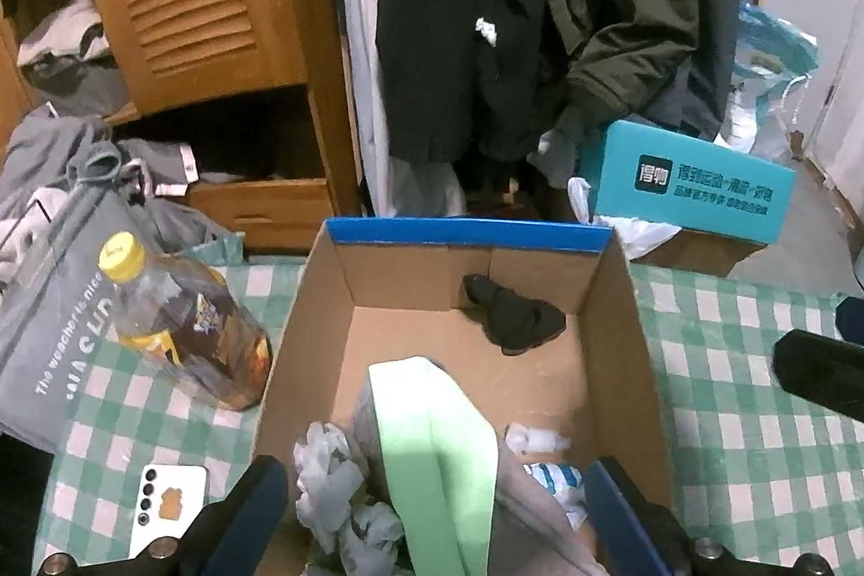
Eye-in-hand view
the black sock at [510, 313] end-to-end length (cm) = 8.3
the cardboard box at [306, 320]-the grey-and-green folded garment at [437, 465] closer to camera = grey-and-green folded garment
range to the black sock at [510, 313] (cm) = 33.5
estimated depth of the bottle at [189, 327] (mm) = 244
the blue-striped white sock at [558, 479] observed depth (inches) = 10.1
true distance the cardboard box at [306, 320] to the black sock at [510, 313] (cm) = 15.8
